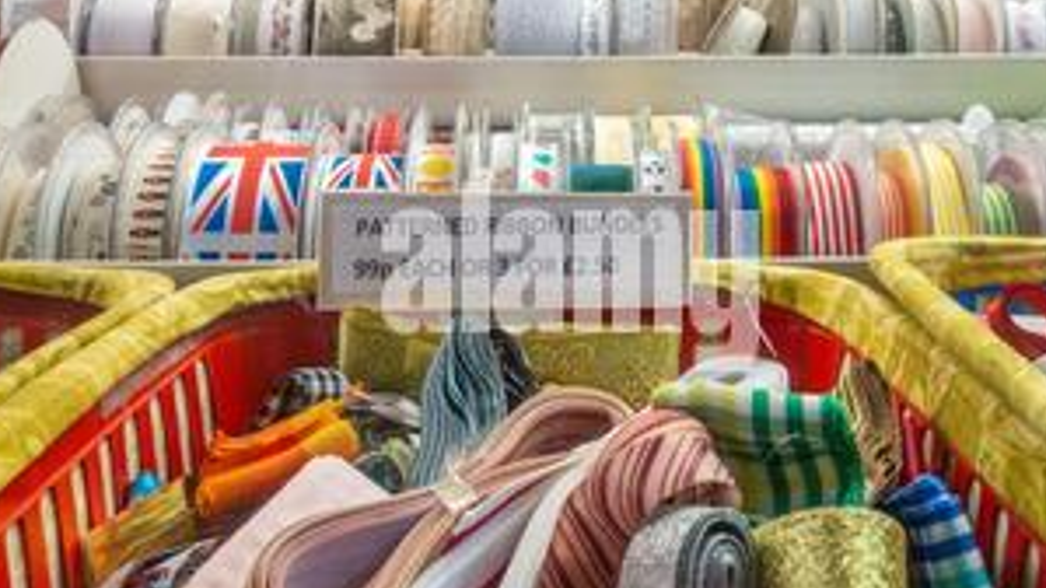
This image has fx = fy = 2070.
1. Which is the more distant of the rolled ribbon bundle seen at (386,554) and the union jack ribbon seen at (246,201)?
The union jack ribbon.
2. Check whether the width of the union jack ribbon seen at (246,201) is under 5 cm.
Nope.
